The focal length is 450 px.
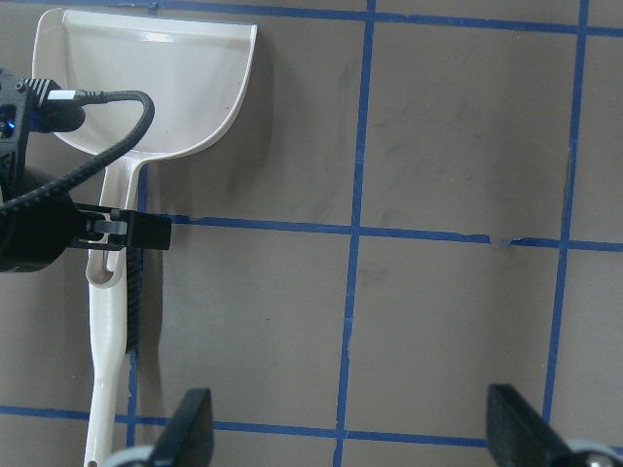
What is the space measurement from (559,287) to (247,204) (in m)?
0.366

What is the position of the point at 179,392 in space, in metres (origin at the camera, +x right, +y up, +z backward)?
(-0.160, -0.189, -0.524)

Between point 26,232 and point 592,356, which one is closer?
point 26,232

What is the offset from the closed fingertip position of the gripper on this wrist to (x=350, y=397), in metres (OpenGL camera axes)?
(0.028, -0.134, -0.362)

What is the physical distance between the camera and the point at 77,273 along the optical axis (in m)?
0.518

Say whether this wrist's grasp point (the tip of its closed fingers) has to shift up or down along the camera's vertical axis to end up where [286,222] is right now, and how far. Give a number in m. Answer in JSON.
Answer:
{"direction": "up", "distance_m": 0.069}

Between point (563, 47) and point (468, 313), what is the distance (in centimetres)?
31.5

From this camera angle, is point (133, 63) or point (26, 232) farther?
point (133, 63)

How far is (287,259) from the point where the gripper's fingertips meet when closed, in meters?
0.358

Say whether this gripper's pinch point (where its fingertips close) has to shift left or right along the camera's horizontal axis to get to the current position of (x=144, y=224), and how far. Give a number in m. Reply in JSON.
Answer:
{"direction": "left", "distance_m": 0.140}

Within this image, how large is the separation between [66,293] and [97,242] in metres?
0.236

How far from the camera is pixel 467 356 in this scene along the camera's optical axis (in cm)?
51.7

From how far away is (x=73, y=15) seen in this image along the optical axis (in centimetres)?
49.7

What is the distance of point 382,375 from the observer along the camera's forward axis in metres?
0.520

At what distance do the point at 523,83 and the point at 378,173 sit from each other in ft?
0.619

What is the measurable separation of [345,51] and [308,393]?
391 mm

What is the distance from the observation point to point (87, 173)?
0.872ft

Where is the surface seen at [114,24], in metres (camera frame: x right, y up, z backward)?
(-0.224, 0.228, -0.496)

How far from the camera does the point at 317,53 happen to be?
49.9 cm

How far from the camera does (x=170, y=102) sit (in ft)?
1.652

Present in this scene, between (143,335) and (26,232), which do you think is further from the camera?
(143,335)

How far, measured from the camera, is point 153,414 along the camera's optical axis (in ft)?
1.726

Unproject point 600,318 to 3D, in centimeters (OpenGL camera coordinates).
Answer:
(32.3, -10.1, -51.3)

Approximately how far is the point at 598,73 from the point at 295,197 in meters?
0.364

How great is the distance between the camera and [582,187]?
1.654 ft
